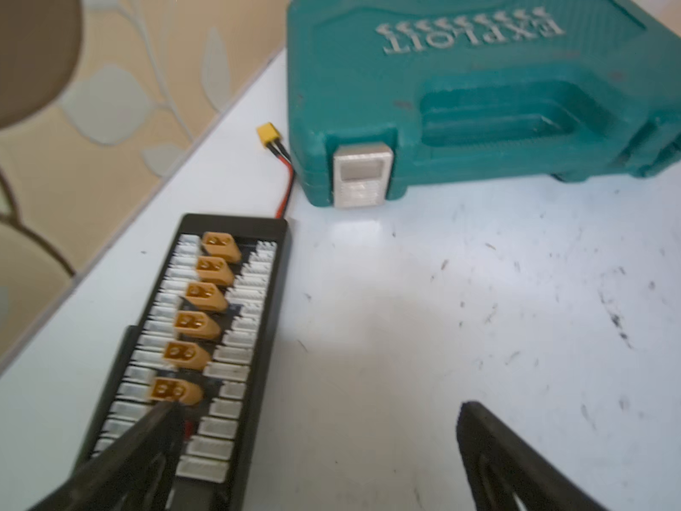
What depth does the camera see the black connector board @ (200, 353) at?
12.5 cm
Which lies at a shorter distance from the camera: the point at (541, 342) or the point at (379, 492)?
the point at (379, 492)
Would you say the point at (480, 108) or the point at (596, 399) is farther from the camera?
the point at (480, 108)
